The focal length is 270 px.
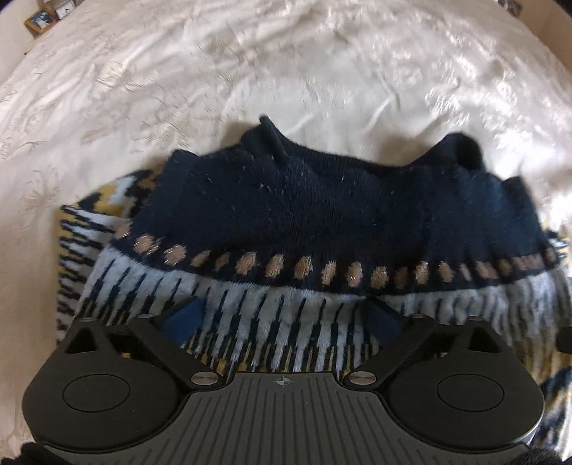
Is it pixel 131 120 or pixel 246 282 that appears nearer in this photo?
pixel 246 282

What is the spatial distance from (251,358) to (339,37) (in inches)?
12.32

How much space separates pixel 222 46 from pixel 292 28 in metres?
0.086

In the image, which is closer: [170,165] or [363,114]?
[170,165]

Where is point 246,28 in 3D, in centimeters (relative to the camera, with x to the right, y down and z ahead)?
(-4.6, -25.3, 24.2)

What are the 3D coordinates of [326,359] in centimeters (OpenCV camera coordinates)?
(2.0, 5.5, 11.1)

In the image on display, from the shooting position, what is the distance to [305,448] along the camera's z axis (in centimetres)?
3.9

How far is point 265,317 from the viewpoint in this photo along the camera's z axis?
11.9 cm

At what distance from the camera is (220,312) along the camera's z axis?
0.121 meters

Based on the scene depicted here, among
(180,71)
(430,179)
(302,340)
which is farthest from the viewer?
(180,71)

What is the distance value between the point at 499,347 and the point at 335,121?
6.95 inches

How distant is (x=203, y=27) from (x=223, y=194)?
0.280 meters

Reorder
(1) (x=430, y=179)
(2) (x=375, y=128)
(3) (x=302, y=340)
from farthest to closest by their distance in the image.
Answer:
(2) (x=375, y=128) → (1) (x=430, y=179) → (3) (x=302, y=340)

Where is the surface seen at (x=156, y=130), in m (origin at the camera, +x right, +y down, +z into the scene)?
(-0.099, -0.084, 0.175)

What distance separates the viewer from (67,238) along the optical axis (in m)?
0.126

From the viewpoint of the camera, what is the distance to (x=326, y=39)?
225 mm

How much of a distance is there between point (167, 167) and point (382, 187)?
131 mm

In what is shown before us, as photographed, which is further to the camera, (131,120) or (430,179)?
(131,120)

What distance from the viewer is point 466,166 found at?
0.485 feet

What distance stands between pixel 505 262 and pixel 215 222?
0.589 ft

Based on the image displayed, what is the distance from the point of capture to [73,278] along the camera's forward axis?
0.406ft

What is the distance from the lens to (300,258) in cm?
12.4

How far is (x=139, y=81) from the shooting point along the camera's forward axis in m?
0.205
